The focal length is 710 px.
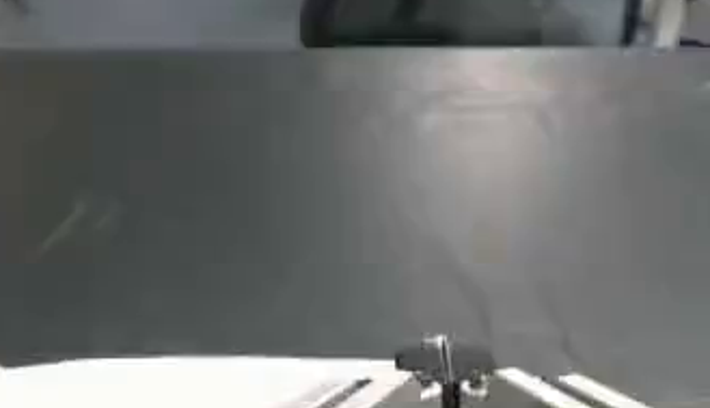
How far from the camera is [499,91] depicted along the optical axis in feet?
1.458

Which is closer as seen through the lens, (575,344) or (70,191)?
(575,344)

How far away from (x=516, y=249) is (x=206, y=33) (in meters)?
2.843

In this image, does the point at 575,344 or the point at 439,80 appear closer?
the point at 575,344

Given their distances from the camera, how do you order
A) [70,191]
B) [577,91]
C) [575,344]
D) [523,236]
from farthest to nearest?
[577,91], [70,191], [523,236], [575,344]

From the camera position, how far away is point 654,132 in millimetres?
393

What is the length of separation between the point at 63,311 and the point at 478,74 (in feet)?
0.971

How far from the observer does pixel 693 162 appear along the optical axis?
0.365 meters

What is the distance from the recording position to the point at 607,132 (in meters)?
0.395

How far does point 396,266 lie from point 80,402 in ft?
0.431

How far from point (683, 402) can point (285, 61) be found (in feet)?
1.145

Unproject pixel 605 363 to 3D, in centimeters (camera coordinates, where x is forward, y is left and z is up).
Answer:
(25.3, -9.2, -5.8)

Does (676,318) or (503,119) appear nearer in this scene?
(676,318)

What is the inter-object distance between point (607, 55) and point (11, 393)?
417 millimetres

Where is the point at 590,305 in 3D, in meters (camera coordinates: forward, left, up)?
(0.279, -0.095, -0.041)

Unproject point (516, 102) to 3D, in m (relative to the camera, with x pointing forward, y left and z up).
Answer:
(0.432, -0.101, 0.063)

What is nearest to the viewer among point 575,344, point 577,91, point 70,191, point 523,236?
point 575,344

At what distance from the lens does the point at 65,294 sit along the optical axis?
0.301 m

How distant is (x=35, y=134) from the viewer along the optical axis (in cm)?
42.0

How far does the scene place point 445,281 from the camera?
0.296m

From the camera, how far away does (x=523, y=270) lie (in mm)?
299

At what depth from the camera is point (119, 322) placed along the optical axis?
285 millimetres

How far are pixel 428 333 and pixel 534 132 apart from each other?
0.571ft
